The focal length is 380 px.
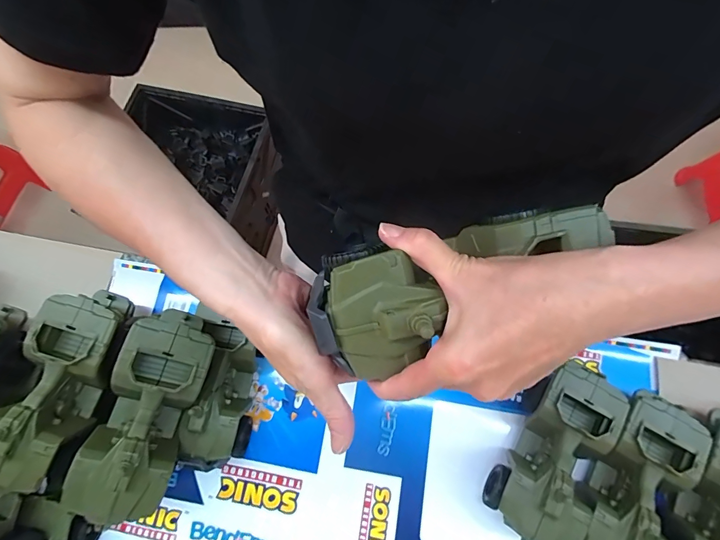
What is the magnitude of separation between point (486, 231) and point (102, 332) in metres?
0.359

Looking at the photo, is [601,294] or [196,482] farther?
[196,482]

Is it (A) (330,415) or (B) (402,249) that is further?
(A) (330,415)

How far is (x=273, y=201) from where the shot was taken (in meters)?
1.199

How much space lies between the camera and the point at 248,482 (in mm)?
437

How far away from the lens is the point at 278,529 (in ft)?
1.373

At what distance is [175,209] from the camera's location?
24.8cm

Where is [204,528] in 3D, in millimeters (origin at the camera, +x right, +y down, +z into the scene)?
(-176, 293, 422)

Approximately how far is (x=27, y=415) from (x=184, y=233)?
0.824 feet

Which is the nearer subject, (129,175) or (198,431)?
(129,175)

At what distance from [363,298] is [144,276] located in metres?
0.421

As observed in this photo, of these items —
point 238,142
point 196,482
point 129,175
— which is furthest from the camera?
point 238,142

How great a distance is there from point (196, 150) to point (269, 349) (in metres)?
1.132

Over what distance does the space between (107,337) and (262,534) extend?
0.273 meters

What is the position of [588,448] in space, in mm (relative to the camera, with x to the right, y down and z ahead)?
(239, 187, 396)

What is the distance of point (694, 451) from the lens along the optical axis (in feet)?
1.243

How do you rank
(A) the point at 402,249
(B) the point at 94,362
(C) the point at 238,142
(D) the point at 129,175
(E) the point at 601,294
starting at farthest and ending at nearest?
1. (C) the point at 238,142
2. (B) the point at 94,362
3. (D) the point at 129,175
4. (A) the point at 402,249
5. (E) the point at 601,294

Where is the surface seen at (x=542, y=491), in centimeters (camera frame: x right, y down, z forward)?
(17.7, 21.5, 36.7)

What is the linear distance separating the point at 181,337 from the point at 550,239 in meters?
0.331

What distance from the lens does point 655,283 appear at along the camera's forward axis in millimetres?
177

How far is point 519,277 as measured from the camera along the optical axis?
0.187 meters

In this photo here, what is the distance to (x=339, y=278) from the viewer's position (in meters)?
0.220

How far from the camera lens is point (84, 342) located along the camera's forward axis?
1.245 feet
